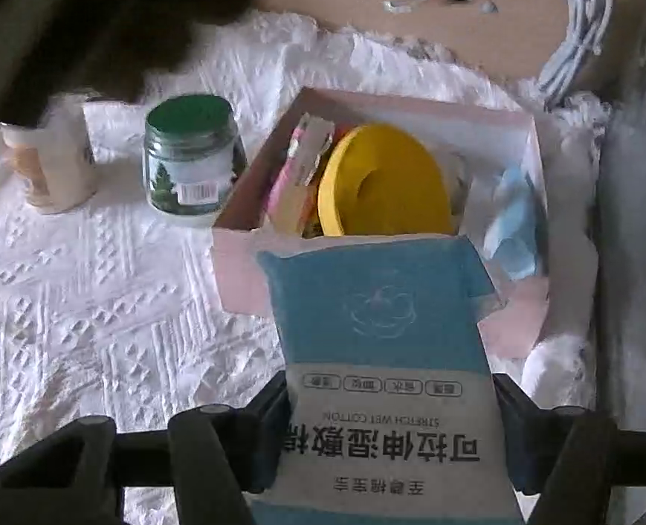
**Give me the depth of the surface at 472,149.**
approximately 44.4 cm

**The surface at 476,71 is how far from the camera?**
approximately 45.4 cm

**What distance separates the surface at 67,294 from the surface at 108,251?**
approximately 5.0 cm

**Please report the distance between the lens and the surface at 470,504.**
approximately 9.5 cm

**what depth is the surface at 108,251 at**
approximately 39.7 cm

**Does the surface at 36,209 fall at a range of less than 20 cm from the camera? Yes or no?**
no

